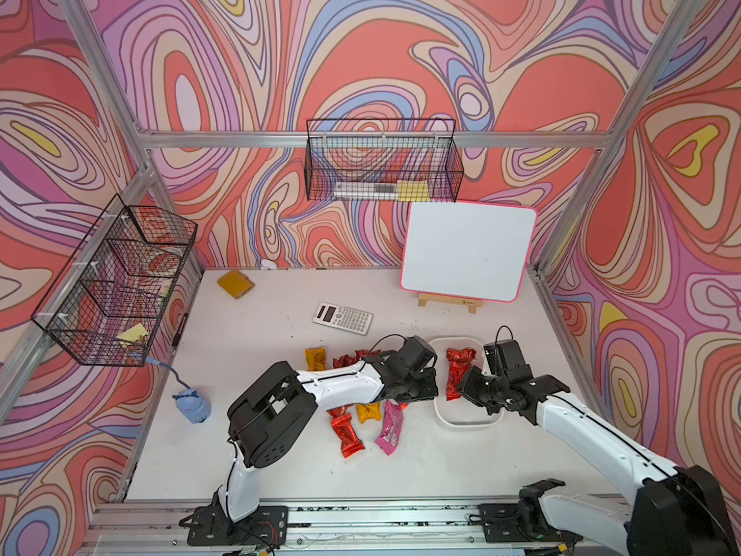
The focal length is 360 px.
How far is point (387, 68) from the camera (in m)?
0.82
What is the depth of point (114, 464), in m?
0.83
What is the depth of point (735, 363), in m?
0.63
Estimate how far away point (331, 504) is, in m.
0.79
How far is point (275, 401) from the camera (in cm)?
55.3
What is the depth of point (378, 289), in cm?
115.7
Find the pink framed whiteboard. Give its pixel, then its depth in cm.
(472, 250), 104.2 cm
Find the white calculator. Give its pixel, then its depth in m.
(336, 317), 1.082 m
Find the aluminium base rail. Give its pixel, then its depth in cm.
(406, 541), 74.1 cm
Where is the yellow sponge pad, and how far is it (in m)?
(234, 282), 1.181 m
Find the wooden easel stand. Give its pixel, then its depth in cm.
(474, 305), 107.6 cm
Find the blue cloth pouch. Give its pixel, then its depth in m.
(195, 406), 0.842 m
